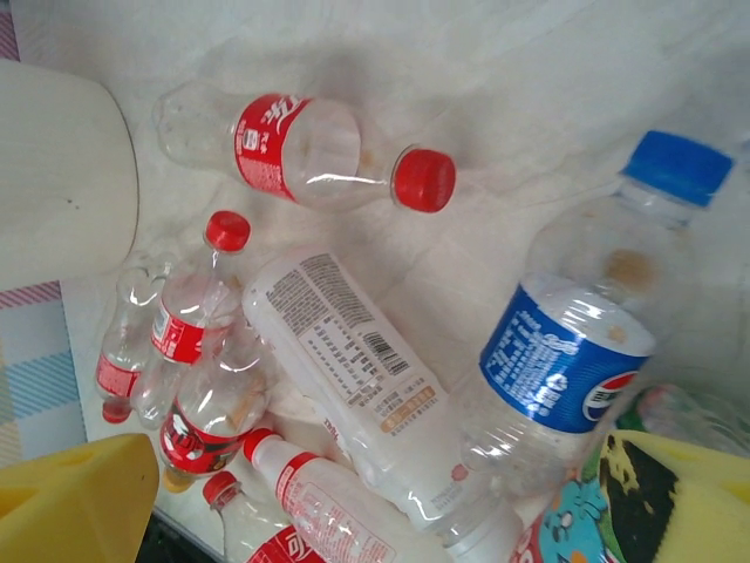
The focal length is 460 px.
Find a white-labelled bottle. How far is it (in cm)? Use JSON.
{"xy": [308, 151], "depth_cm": 24.2}
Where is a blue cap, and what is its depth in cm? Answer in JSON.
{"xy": [675, 164], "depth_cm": 15.2}
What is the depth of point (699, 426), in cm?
16.0
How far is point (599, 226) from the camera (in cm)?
17.3
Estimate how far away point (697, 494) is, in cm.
6.7
